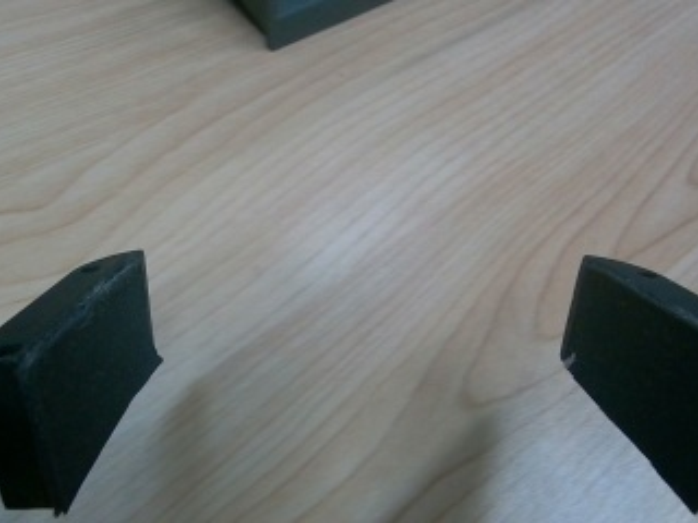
depth reading for pixel (118, 175): 14 centimeters
pixel (299, 131) or pixel (507, 362) in front: Pixel (507, 362)
more remote of pixel (31, 68) and pixel (11, 273): Pixel (31, 68)
pixel (199, 192) camera range: 14 centimeters
3D dist pixel (507, 362) to pixel (31, 68): 19 centimeters
Euclidean pixel (199, 192)–pixel (175, 439): 7 centimeters
